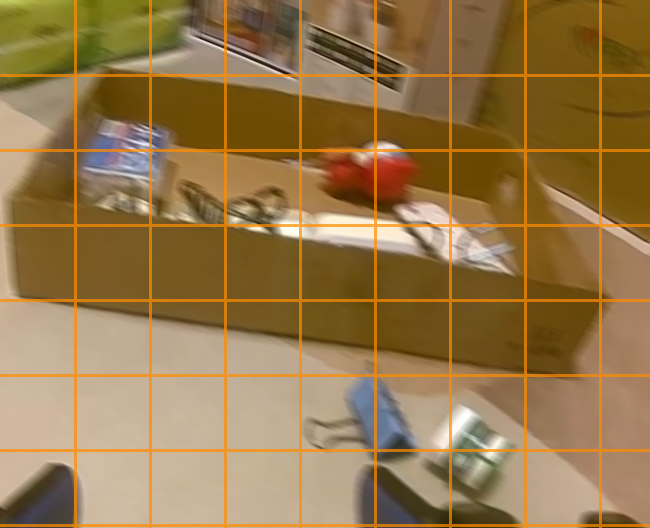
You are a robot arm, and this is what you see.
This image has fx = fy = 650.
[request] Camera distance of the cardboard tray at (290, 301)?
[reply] 33.7 cm.
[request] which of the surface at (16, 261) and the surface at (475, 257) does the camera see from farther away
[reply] The surface at (475, 257).
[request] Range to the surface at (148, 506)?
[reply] 24.8 cm.
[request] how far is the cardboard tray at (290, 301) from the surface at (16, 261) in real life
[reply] 14.8 cm.
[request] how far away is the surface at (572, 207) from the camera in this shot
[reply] 60.2 cm.
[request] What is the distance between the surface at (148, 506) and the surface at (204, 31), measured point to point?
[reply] 64.8 cm.
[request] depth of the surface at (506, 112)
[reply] 63.2 cm.
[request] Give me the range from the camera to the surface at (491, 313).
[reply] 35.0 cm.
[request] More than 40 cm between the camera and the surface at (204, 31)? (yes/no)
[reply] Yes.
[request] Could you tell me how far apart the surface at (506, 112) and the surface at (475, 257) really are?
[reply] 26.2 cm.
